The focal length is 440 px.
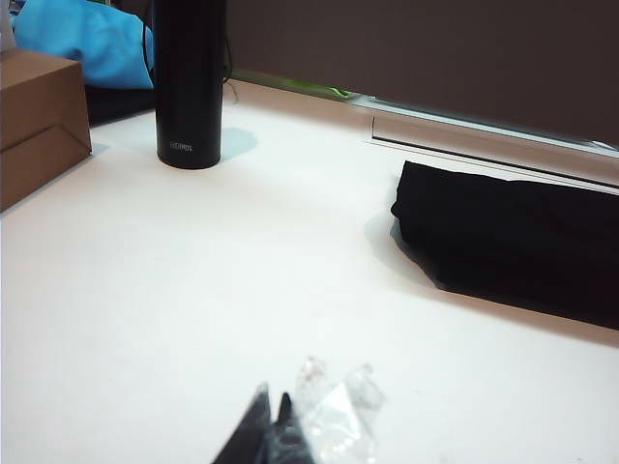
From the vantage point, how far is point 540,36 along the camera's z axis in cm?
62.5

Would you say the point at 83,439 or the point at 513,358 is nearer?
the point at 83,439

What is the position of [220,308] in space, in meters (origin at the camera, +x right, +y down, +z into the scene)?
(-0.067, 0.052, 0.300)

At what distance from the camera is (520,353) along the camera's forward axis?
0.31 meters

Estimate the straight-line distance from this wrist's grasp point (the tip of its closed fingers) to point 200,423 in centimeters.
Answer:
15.8

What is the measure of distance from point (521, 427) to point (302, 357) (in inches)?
5.37

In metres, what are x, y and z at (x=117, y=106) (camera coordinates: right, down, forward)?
(-0.241, -0.152, 0.531)

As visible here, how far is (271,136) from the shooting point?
55.9 cm

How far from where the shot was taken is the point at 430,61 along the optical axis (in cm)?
67.2

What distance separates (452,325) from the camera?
0.32m

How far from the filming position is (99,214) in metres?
0.37

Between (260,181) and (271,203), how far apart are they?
4.5 centimetres

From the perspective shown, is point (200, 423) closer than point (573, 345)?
Yes

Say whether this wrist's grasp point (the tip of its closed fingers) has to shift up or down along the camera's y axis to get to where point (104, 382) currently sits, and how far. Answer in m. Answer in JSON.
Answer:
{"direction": "down", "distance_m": 0.044}

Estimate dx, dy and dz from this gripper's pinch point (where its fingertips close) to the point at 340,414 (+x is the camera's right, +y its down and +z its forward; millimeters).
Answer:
(22, 63, 151)

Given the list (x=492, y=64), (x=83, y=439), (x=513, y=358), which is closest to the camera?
(x=83, y=439)

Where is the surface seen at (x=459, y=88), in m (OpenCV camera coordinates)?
(0.222, -0.226, 0.687)

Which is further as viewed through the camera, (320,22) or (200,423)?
(320,22)

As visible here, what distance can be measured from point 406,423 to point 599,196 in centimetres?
38.2

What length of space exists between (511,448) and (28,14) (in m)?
0.59

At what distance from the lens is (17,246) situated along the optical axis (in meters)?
0.32

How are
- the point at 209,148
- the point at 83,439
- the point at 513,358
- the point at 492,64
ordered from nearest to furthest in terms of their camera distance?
the point at 83,439, the point at 513,358, the point at 209,148, the point at 492,64

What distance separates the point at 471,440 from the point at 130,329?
0.698 ft

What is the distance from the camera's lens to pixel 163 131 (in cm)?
43.7

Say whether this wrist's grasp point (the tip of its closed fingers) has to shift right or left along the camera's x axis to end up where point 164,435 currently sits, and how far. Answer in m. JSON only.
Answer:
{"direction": "left", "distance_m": 0.068}

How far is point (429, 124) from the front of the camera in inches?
27.55

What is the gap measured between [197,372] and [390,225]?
23.8cm
